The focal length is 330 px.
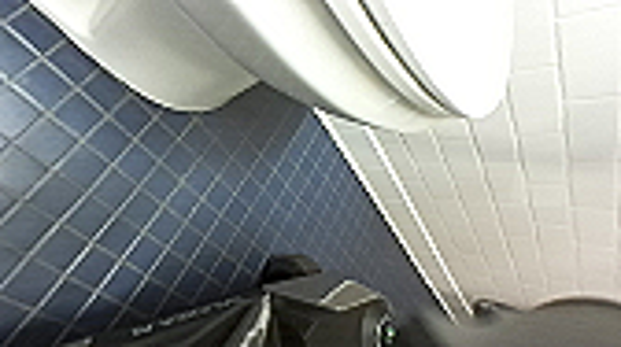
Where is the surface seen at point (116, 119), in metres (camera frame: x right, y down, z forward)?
(-0.292, -0.097, 0.510)

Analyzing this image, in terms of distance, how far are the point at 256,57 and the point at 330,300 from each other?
15.18 inches

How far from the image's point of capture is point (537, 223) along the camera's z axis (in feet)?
2.737

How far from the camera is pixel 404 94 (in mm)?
257

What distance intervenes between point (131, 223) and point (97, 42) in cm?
26.9

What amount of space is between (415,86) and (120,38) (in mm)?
395

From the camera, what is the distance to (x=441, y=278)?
4.445ft

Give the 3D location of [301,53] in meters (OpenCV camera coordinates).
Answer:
(-0.003, -0.090, 0.231)

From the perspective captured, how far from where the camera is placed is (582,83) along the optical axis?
0.527 meters

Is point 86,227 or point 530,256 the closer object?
point 86,227

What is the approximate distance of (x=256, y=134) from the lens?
71.8 cm

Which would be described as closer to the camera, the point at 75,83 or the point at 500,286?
the point at 75,83

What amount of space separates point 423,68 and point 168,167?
0.474m

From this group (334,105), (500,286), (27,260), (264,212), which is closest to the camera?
(334,105)

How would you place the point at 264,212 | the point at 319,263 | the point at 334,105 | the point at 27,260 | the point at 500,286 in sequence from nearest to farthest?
the point at 334,105 < the point at 27,260 < the point at 264,212 < the point at 319,263 < the point at 500,286

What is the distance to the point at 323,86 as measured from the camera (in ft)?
0.846

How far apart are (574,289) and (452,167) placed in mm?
601

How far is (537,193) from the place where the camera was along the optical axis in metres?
0.758

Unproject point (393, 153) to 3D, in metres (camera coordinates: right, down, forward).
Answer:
(0.234, -0.077, 0.877)

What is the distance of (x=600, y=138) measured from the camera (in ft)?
1.921

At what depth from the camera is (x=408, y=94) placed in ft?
0.838

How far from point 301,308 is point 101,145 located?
0.383 metres

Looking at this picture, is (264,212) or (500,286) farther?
(500,286)
